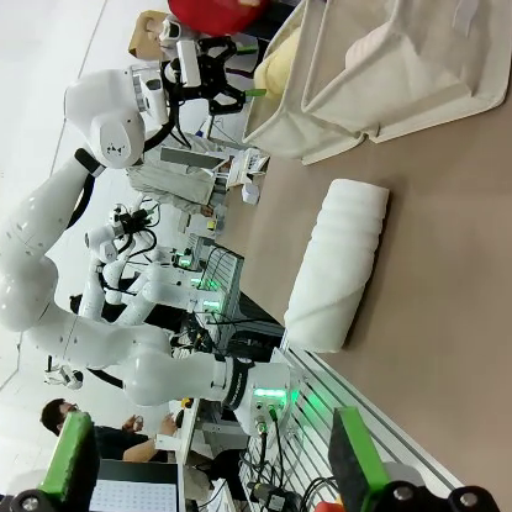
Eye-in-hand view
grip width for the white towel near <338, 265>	8.5 centimeters
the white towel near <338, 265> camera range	50.9 centimeters
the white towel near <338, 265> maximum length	21.3 centimeters
